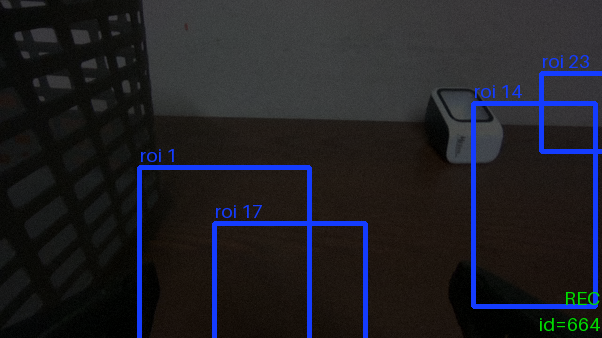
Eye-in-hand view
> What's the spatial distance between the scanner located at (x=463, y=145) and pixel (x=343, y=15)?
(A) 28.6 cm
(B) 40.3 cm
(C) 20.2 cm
A
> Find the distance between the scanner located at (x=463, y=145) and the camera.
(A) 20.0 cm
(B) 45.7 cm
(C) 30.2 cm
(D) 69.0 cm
B
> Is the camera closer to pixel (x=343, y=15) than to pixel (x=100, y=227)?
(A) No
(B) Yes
A
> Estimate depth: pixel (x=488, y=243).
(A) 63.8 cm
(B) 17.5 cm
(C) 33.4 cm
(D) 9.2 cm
C
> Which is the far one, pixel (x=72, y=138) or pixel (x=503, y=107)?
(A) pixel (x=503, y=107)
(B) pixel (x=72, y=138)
A
